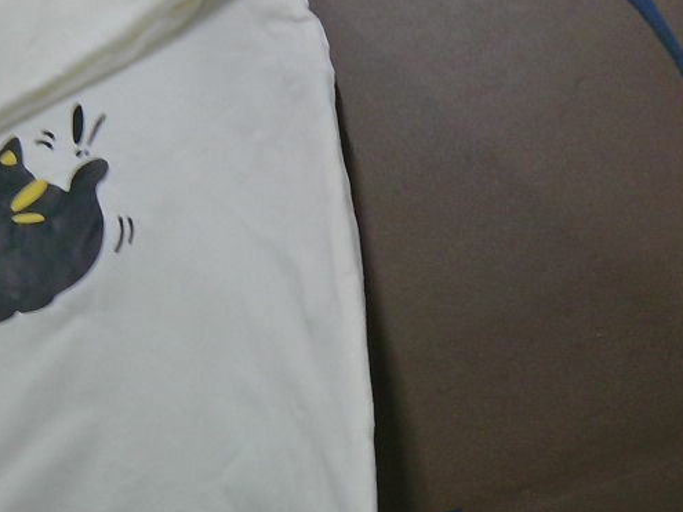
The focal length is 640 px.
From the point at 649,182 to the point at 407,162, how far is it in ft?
0.37

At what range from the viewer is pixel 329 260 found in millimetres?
317

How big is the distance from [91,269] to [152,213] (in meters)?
0.05

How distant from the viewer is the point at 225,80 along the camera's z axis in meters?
0.37

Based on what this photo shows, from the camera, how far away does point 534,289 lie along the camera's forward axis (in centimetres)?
29.9

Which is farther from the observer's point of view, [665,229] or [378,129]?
[378,129]

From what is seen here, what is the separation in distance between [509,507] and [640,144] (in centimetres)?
17.7

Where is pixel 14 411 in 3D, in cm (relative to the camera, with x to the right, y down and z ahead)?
(-17.7, 8.4, 33.7)

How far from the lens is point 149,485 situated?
1.021 feet

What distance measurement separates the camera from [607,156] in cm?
30.6

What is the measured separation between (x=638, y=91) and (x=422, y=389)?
0.17 m

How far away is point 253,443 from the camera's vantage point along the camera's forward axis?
0.30 metres

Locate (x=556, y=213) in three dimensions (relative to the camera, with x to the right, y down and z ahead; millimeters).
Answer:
(101, -20, 306)

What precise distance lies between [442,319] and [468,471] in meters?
0.07

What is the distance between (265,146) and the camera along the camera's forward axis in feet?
1.16

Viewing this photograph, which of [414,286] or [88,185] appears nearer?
[414,286]

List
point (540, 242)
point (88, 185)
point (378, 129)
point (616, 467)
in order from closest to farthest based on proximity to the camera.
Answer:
point (616, 467)
point (540, 242)
point (378, 129)
point (88, 185)

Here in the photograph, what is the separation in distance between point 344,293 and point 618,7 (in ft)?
0.64

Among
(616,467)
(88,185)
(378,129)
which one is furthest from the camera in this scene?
(88,185)

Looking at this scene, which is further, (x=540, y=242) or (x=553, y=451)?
(x=540, y=242)

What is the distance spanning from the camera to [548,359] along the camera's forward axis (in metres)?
0.29

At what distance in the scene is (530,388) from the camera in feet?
0.95

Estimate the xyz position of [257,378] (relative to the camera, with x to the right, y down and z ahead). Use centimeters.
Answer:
(-4.1, 6.0, 30.9)
